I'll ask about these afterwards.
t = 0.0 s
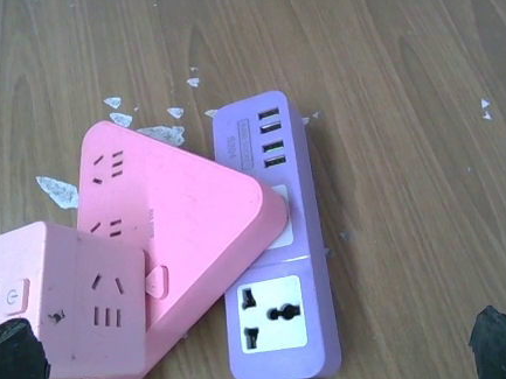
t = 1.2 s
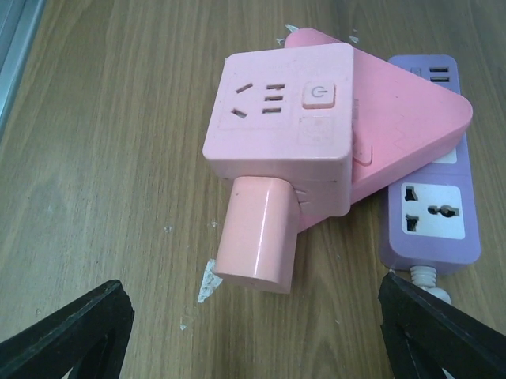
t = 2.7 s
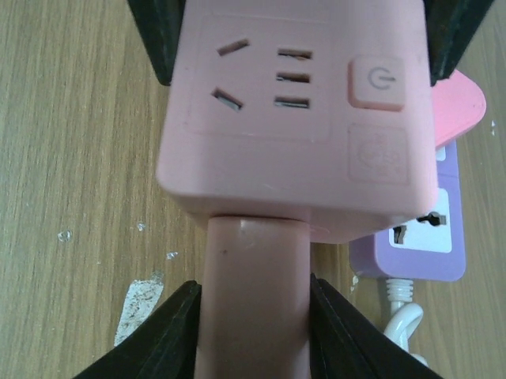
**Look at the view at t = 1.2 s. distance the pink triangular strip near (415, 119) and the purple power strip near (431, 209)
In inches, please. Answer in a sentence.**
I'd say 2 inches.

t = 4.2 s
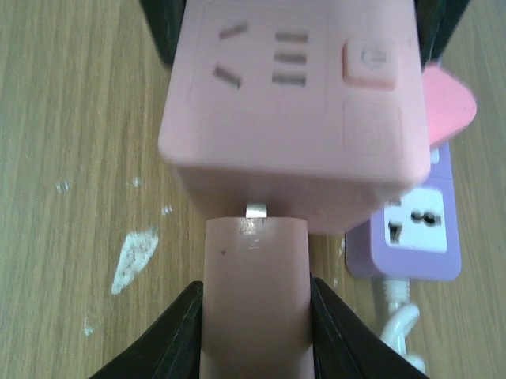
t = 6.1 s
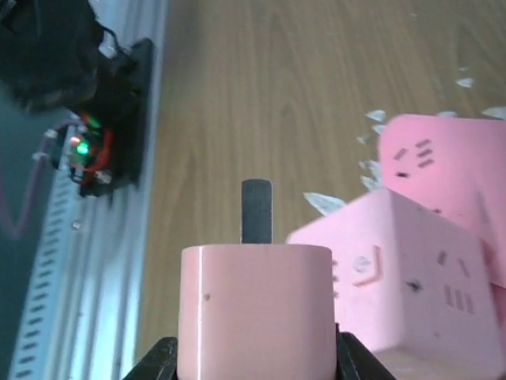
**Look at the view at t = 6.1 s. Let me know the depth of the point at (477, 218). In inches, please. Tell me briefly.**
About 8 inches from the camera.

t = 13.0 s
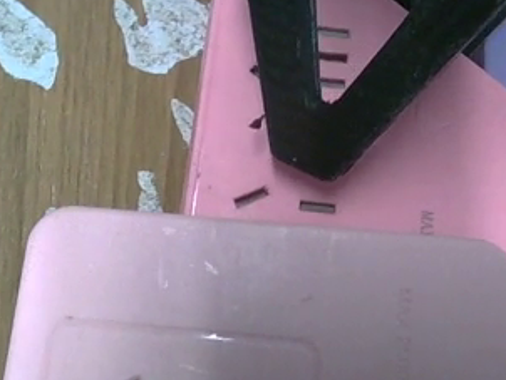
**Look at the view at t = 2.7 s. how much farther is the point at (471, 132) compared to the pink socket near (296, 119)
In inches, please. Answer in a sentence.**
The point at (471, 132) is farther by 8 inches.

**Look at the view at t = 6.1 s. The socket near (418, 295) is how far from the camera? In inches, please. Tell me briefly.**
6 inches or so.

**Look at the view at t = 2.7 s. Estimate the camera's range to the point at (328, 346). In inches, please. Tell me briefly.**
Estimated at 3 inches.

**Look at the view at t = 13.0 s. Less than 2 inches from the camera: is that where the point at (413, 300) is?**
nope

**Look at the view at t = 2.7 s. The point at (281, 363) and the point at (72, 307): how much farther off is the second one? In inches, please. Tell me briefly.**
By about 2 inches.

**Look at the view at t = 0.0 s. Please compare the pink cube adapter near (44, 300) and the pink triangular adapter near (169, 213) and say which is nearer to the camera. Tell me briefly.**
Going with the pink cube adapter.

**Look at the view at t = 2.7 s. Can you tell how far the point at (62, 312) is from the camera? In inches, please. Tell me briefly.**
Around 4 inches.

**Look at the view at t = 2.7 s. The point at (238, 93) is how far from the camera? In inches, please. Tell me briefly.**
Looks like 3 inches.

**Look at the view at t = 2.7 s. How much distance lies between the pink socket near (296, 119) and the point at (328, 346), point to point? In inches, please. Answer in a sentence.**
The distance is about 2 inches.

